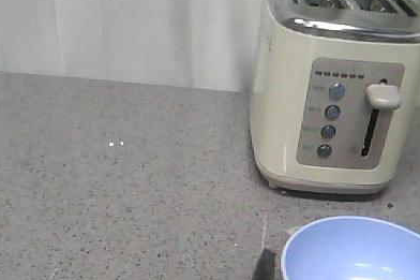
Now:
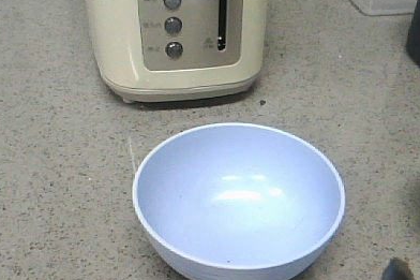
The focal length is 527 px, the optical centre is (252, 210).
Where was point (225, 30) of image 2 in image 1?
[370, 141]
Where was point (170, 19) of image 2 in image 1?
[327, 127]
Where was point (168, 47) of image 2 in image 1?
[320, 148]
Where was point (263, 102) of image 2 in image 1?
[390, 205]
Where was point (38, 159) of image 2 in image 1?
[196, 221]
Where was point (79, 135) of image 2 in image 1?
[231, 208]
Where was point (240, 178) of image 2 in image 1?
[368, 267]
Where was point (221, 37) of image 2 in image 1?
[365, 146]
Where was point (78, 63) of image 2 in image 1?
[235, 150]
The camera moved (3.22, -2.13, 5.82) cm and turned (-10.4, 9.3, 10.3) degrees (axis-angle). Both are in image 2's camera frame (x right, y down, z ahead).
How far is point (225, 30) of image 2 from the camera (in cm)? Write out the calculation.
In image 1: (370, 141)
Lens distortion: small
Without the rotation = (370, 141) rotated by (10.4, -9.3, -10.3) degrees = (263, 30)
Shift in x = 263 - 225 = 38 px
Pixels from centre = 263 - 252 = 11 px
Depth = (focal length × move right - pixels from centre × move ahead) / shift = (527 × 3.22 - 11 × 5.82) / 38 = (1696.94 - 64.02) / 38 = 1632.92 / 38 = 43.0 cm
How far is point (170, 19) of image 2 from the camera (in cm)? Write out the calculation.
In image 1: (327, 127)
Lens distortion: small
Without the rotation = (327, 127) rotated by (10.4, -9.3, -10.3) degrees = (217, 21)
Shift in x = 217 - 170 = 47 px
Pixels from centre = 217 - 252 = -35 px
Depth = (focal length × move right - pixels from centre × move ahead) / shift = (527 × 3.22 - (-35) × 5.82) / 47 = (1696.94 - (-203.7)) / 47 = 1900.64 / 47 = 40.4 cm
